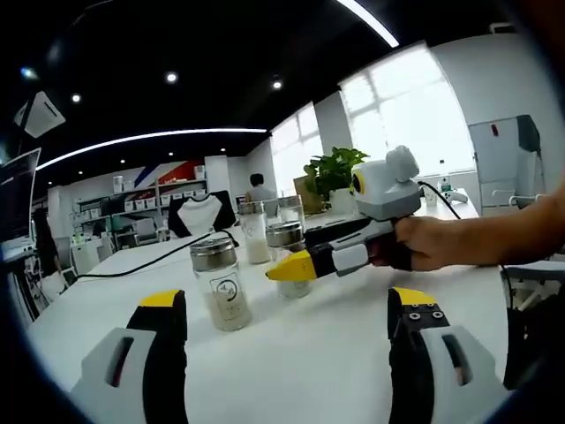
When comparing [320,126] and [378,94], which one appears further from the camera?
[320,126]

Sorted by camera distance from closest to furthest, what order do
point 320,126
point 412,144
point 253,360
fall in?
point 253,360, point 412,144, point 320,126

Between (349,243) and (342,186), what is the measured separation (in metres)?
0.834

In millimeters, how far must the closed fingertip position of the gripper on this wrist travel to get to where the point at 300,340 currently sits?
60

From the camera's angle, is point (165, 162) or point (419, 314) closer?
point (419, 314)

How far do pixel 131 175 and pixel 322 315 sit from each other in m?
5.843

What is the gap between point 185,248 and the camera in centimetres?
59.8

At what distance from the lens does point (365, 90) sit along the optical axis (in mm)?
2183

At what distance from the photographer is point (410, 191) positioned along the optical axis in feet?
0.526

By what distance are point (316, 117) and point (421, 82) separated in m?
1.993

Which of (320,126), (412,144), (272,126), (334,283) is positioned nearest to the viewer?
(334,283)

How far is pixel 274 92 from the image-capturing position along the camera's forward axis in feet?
10.016

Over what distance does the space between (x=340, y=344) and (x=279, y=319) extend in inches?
2.83

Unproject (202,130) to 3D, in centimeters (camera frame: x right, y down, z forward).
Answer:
(-176.2, -165.6, 326.8)

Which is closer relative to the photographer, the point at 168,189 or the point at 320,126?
the point at 320,126

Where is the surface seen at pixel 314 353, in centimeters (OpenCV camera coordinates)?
(2.0, 10.9, 11.0)

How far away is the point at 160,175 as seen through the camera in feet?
14.031

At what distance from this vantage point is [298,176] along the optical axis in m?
3.824

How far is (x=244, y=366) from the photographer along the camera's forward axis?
0.333 feet

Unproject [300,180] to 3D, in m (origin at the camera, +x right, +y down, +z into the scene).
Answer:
(0.081, -0.202, 1.225)

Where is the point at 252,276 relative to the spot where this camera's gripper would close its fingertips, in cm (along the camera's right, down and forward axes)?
(-5.9, 5.9, 17.3)

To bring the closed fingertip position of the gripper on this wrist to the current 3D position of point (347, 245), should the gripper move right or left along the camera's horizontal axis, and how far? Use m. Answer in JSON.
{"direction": "right", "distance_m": 0.056}

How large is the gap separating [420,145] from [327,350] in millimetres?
2484

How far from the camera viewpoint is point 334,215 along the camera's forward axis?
909 millimetres

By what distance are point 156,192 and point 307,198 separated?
439.8cm

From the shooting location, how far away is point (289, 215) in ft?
1.374

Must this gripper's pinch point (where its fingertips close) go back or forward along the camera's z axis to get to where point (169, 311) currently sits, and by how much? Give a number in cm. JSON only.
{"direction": "back", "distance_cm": 5.2}
